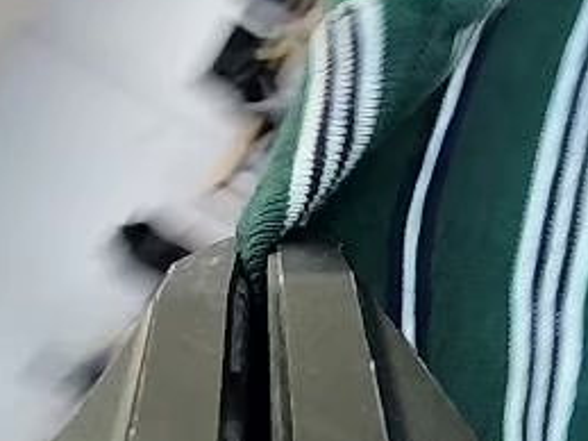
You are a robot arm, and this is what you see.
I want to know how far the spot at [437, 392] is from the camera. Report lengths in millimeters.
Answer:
~67 mm
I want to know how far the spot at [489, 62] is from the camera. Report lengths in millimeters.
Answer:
~117 mm
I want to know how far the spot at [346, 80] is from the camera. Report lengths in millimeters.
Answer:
~95 mm
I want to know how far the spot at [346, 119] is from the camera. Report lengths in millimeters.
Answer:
~92 mm
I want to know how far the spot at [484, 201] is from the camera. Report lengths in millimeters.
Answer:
~114 mm
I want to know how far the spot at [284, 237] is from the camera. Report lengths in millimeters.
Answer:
~85 mm
